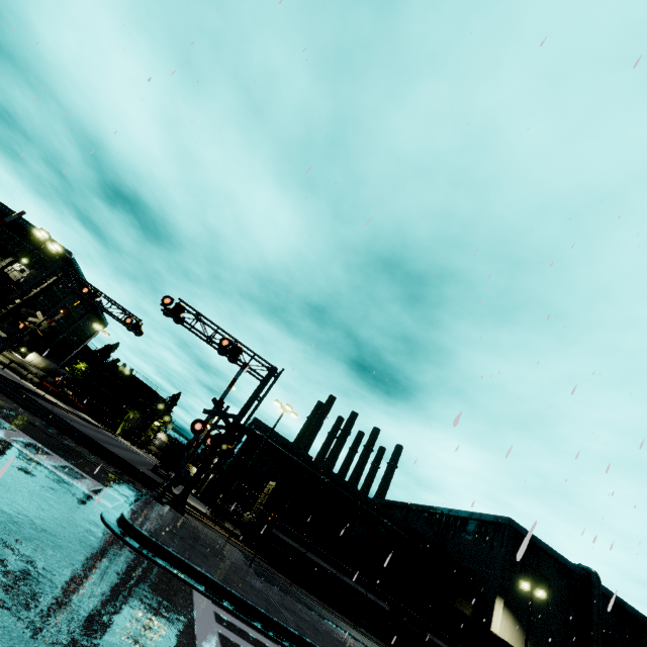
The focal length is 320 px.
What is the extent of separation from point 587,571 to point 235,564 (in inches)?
1895

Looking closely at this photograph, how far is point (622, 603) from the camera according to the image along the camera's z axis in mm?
38281

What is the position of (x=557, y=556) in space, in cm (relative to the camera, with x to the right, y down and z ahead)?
(2713, 2701, 3750)

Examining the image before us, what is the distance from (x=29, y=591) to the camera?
3.68 metres

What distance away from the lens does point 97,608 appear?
4.23m

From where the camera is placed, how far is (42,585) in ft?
12.9

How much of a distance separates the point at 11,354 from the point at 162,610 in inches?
2141

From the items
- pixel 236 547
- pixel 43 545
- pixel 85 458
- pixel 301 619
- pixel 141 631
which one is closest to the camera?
pixel 141 631

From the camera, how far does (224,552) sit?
13055 mm

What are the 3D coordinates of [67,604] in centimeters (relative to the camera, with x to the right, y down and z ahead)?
(-309, 339, 390)

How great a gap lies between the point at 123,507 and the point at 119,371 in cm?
8070

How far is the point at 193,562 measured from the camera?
8273mm

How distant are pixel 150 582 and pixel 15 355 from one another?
55610 millimetres

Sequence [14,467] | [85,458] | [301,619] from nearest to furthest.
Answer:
[14,467] < [301,619] < [85,458]

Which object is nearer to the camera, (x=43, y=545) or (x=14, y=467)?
(x=43, y=545)

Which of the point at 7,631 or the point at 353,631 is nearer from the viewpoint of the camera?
the point at 7,631

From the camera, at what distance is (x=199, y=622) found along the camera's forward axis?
588 centimetres

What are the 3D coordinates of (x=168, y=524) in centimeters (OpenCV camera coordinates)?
(-528, 683, 1102)

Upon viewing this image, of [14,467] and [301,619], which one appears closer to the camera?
[14,467]

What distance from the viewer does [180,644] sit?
4707mm

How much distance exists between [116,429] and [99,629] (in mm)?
86034

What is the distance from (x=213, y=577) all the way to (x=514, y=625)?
42.2 metres

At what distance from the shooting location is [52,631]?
3316mm
